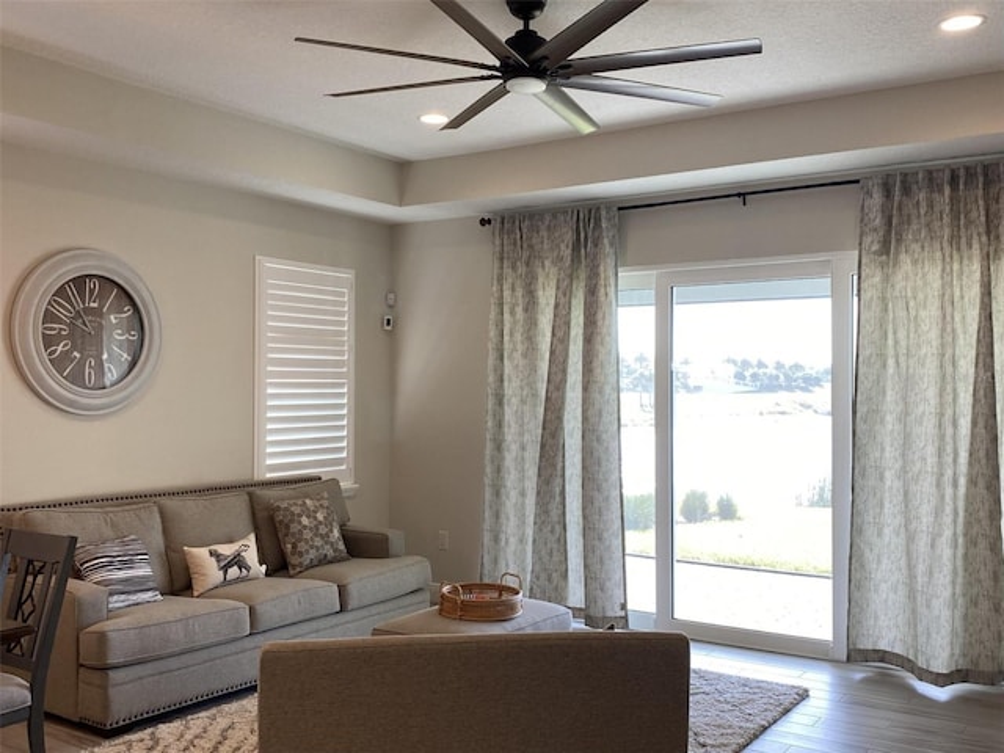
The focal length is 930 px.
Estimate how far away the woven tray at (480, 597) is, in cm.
412.9
